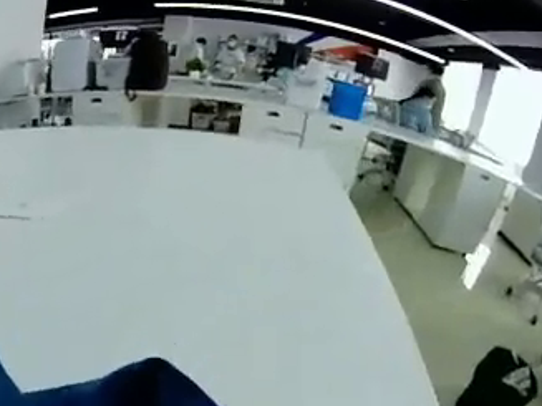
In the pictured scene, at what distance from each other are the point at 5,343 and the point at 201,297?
0.179 meters

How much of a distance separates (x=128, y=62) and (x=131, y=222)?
2.103m

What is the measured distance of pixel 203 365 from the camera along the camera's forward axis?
9.03 inches

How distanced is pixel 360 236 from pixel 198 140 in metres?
0.509

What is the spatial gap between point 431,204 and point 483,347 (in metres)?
1.395

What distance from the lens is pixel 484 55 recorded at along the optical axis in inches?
172.02

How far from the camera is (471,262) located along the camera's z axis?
2477 millimetres

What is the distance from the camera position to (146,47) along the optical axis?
6.818 ft

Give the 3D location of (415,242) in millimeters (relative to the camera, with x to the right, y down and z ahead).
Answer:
(1107, 256, 2537)

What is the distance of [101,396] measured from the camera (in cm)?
15.6

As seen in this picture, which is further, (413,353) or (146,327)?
(413,353)

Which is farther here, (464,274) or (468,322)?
(464,274)

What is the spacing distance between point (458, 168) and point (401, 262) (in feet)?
3.072

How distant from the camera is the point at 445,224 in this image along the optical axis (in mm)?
2494

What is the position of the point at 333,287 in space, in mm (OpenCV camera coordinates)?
(67, 87, 359)

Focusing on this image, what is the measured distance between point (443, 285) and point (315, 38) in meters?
4.762

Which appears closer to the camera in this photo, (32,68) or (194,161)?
(194,161)

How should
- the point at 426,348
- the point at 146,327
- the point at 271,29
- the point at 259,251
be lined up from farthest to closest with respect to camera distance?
1. the point at 271,29
2. the point at 426,348
3. the point at 259,251
4. the point at 146,327

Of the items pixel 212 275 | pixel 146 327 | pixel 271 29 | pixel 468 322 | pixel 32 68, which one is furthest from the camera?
pixel 271 29

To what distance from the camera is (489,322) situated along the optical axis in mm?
1777

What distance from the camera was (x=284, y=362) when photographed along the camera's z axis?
0.248 metres

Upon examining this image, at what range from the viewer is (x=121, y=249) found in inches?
13.97

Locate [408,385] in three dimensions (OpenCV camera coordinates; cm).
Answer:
(11.8, 14.3, 24.6)
